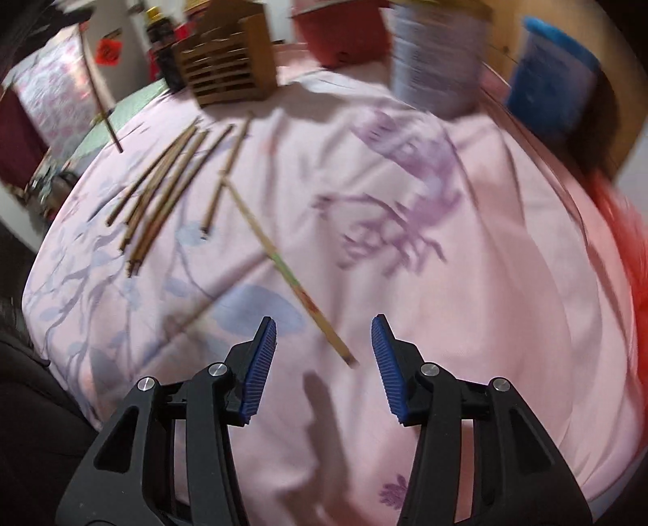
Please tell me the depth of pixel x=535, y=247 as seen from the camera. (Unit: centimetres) 14.1
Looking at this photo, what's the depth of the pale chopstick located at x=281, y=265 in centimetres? 16.9
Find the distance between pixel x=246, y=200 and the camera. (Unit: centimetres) 20.4
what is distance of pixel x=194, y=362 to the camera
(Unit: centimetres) 13.9
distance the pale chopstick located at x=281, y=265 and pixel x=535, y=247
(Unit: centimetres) 19.4
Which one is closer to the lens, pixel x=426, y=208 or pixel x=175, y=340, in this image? pixel x=175, y=340
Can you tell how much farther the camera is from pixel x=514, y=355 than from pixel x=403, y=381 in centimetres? 2.3
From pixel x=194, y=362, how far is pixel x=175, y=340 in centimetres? 2.3
